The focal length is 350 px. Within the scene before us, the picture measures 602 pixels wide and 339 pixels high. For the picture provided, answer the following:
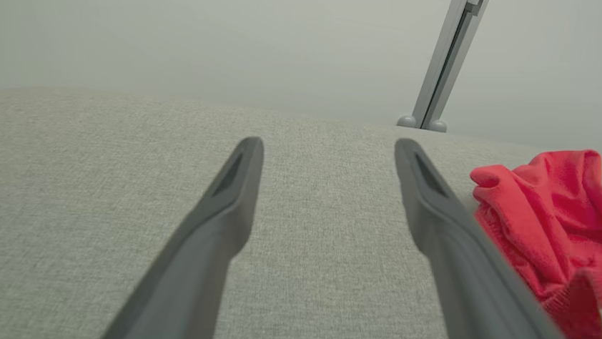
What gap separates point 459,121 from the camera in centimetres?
73.1

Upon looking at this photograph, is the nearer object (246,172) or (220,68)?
(246,172)

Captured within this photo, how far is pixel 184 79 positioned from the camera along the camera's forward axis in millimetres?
706

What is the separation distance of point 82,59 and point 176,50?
0.615 ft

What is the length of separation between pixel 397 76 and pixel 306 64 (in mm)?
185

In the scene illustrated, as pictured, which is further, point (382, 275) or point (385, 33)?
point (385, 33)

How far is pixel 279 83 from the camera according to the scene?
69.8 centimetres

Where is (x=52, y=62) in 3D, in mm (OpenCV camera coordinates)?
(-483, -209, 703)

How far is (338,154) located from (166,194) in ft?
0.51

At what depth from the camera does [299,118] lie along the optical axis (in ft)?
1.33

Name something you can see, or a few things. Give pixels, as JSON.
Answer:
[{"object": "garment", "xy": [598, 249]}]

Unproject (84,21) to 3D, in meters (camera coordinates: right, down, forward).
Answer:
(-0.398, -0.272, 0.649)

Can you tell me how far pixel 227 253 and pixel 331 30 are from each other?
2.017 feet

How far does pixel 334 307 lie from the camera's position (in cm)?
21.5

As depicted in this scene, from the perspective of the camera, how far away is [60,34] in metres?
0.67

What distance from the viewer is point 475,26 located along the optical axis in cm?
60.3

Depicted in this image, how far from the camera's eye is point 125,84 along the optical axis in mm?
722

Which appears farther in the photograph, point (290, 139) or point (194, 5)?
point (194, 5)
